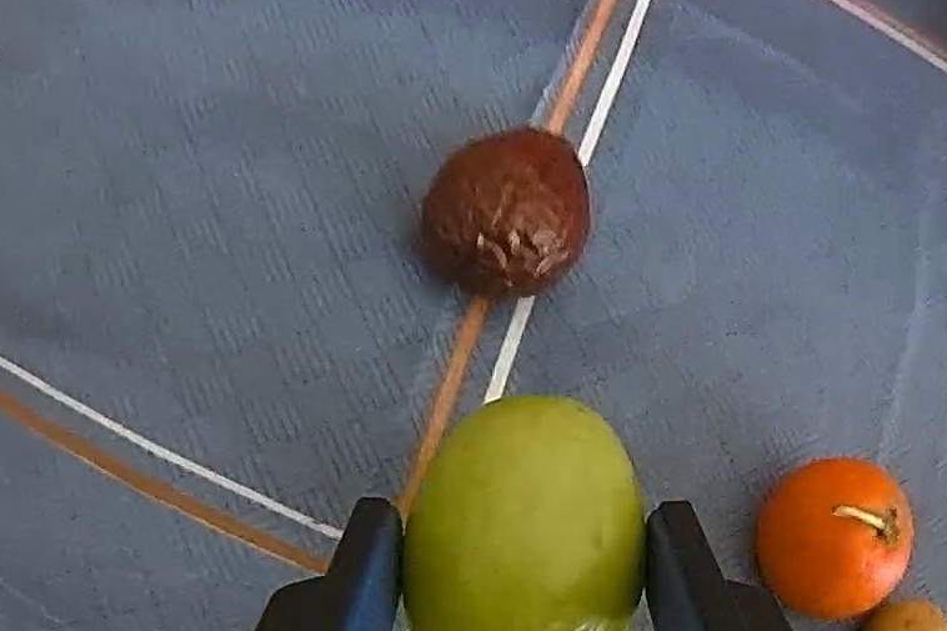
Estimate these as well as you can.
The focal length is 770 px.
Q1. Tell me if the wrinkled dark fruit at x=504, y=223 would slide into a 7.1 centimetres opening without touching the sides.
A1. Yes

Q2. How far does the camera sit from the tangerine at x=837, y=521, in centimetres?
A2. 14.0 centimetres

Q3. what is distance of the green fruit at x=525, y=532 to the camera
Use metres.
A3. 0.103 metres

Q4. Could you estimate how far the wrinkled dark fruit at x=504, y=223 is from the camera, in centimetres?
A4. 14.8 centimetres

